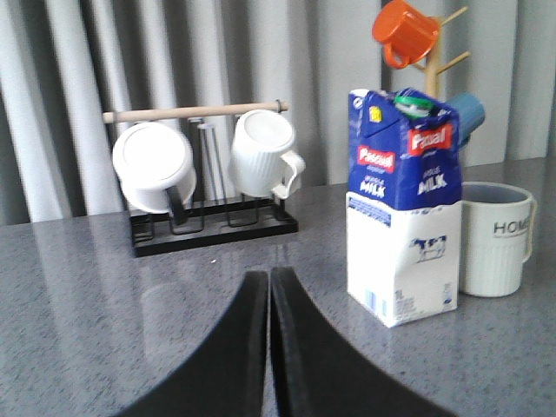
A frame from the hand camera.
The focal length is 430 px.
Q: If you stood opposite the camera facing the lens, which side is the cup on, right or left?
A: left
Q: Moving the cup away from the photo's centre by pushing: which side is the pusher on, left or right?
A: left
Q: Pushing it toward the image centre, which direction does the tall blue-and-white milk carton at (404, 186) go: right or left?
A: left
